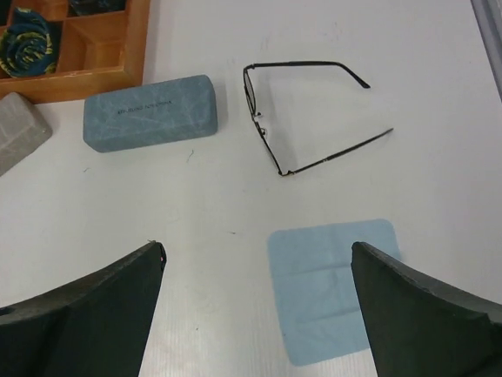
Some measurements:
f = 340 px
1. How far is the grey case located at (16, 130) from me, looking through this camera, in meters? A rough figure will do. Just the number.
0.42
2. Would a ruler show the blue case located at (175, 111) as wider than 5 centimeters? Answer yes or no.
yes
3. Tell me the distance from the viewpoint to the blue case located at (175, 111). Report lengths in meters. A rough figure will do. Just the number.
0.39
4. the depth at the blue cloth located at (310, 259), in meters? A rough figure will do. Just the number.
0.36
